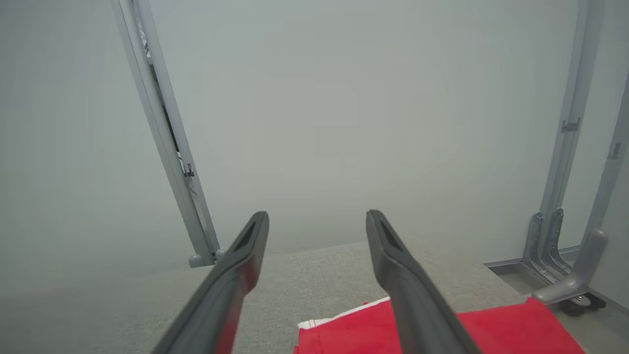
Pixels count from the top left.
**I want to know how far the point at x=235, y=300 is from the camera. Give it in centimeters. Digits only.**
6.9

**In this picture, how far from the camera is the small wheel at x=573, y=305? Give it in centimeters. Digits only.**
58.8

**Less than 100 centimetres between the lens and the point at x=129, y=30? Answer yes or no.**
yes

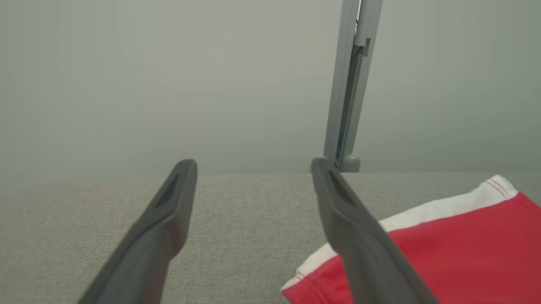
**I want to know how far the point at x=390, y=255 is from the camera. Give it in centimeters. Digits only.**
6.8

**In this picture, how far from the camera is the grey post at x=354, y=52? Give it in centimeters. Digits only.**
57.3

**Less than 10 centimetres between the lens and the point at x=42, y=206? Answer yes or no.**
no

